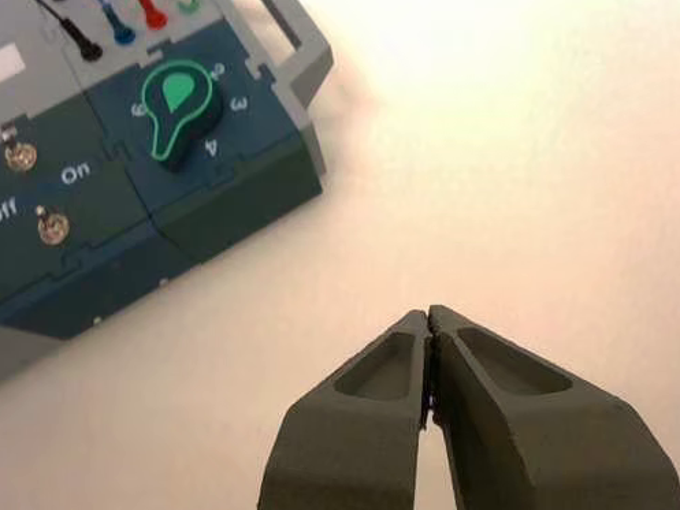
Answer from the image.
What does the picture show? A closed dark gripper is above a pale surface, with a control panel that has a knob, toggle switches and coloured plugs at the upper left.
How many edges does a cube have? Twelve edges
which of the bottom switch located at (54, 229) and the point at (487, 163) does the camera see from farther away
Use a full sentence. Of the two, the bottom switch located at (54, 229) and the point at (487, 163), the farther is the point at (487, 163).
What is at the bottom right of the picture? It is a pair of dark gripper fingers.
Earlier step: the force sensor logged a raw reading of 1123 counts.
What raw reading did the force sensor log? The force sensor logged 1123 counts.
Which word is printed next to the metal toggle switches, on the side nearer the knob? The word "On" is printed next to the toggle switches.
